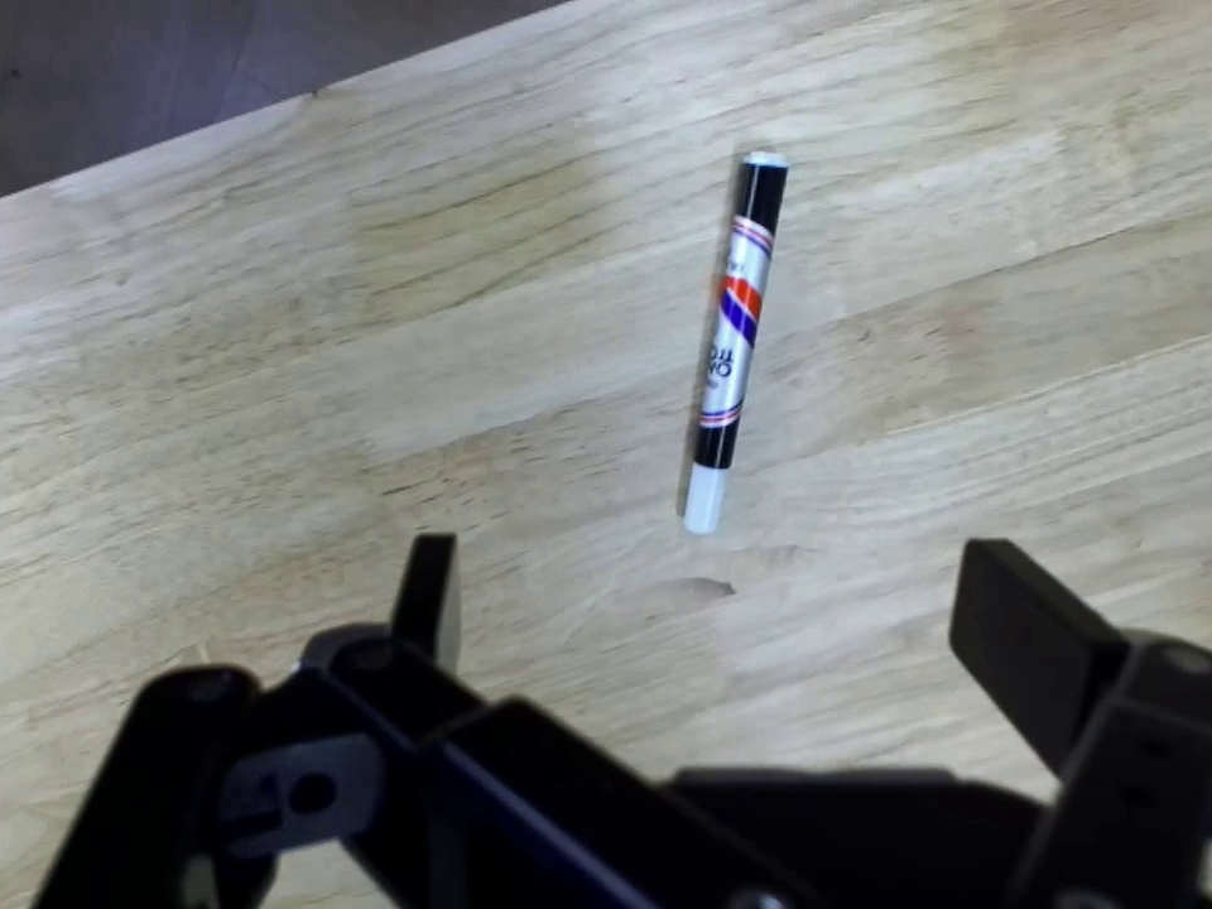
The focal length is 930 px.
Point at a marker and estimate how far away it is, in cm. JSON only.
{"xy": [731, 340], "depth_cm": 34.7}
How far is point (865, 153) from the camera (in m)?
0.341
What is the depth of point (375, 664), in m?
0.114
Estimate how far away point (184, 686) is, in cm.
10.6
